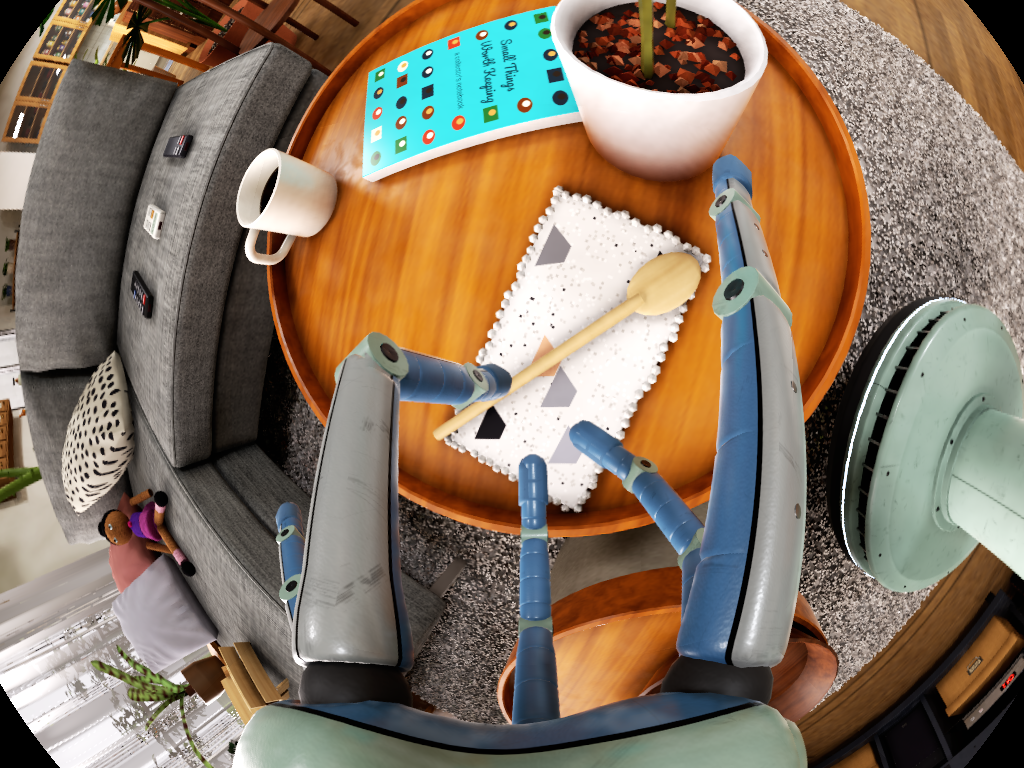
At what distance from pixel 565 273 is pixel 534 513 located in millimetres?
169

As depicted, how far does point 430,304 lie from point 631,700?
0.30 meters

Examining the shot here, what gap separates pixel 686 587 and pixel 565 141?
297 mm

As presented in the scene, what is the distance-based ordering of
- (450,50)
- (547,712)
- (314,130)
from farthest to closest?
(314,130) → (450,50) → (547,712)

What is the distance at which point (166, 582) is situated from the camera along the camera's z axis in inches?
20.61

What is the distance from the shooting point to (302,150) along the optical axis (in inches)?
12.47

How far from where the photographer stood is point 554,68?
21.3cm

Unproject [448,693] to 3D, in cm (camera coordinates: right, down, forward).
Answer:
(-20.7, 101.1, 84.7)

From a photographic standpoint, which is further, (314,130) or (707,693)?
(314,130)

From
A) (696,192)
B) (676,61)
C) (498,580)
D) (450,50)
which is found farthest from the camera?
(498,580)

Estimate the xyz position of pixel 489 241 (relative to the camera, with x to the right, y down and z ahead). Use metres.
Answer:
(-0.018, -0.113, 0.269)

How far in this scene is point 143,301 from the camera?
1.306ft

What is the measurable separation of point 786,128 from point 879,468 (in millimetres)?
374

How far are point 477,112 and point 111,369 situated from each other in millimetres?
1075

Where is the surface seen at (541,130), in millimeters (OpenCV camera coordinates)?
(24, -208, 242)

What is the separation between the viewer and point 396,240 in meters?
0.29

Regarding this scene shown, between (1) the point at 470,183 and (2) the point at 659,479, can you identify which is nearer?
(2) the point at 659,479

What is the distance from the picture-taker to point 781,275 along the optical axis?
203mm

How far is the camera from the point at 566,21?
128 mm

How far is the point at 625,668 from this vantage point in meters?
0.32

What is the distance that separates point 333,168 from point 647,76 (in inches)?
12.97

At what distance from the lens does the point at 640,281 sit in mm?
229

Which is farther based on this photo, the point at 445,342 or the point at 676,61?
the point at 445,342
